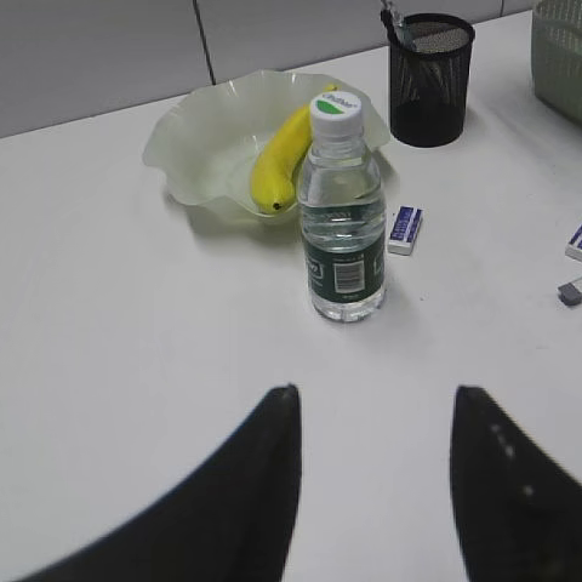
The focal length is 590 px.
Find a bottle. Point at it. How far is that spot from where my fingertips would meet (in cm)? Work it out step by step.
Where the fingertips would meet: at (373, 424), depth ≈ 12.0 cm
Bottle: at (343, 218), depth ≈ 36.7 cm
Ahead = object depth - fingertip depth = 36.7 - 12.0 = 24.7 cm
Right of the fingertips ≈ -1.4 cm
Down from the fingertips ≈ -6.2 cm
Total distance = √(ahead² + right² + down²) = √(24.7² + (-1.4)² + (-6.2)²) = 25.5 cm
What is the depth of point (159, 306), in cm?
46.5
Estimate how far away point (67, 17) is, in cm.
59.0
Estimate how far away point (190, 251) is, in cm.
50.6
